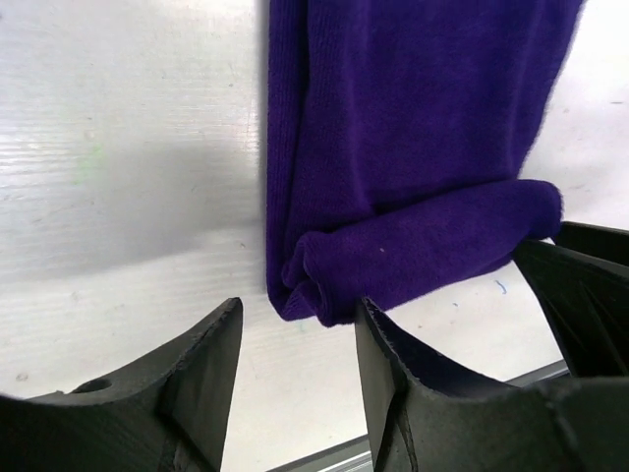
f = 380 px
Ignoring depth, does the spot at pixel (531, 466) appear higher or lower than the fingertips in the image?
The spot at pixel (531, 466) is lower in the image.
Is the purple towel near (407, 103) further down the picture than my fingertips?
No.
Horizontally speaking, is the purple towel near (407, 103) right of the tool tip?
yes
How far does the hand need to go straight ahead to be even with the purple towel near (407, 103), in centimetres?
That'd be 6.6 centimetres.
